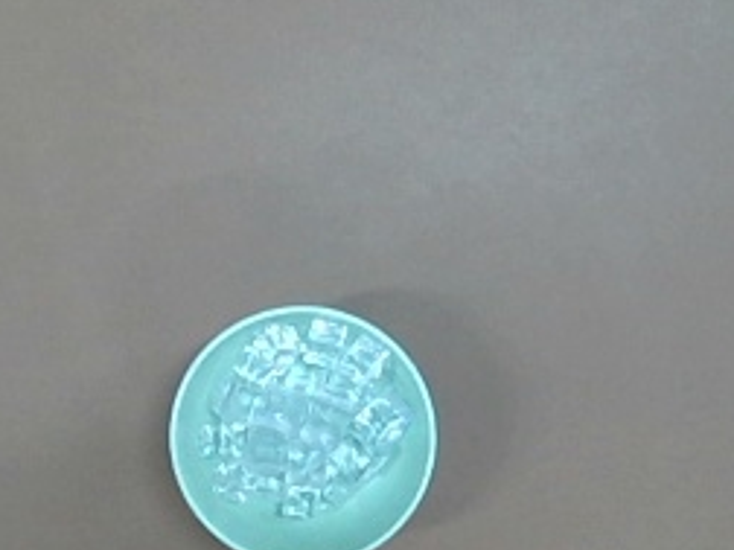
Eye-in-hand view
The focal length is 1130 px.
- Looking at the picture, what's the actual width of the ice? A rough figure will do.
- That'd be about 10 cm.
- What's the depth to the bowl? A rough figure will do.
- It's roughly 59 cm from the lens.
